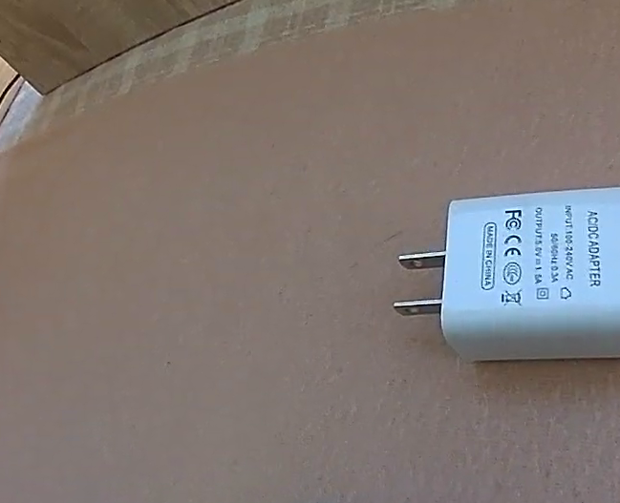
| pixel (x=122, y=62) camera depth | 35.1 centimeters. |
| further back: pixel (x=298, y=129) or pixel (x=236, y=478) | Pixel (x=298, y=129). |
| camera-nearest of pixel (x=403, y=435) and pixel (x=509, y=324) | Pixel (x=509, y=324). |
| nearer the camera, pixel (x=199, y=51) or pixel (x=569, y=421) | Pixel (x=569, y=421). |
| pixel (x=509, y=324) to pixel (x=298, y=129) straight line | 12.4 centimeters. |
| pixel (x=122, y=62) to pixel (x=403, y=435) dist | 30.5 centimeters. |
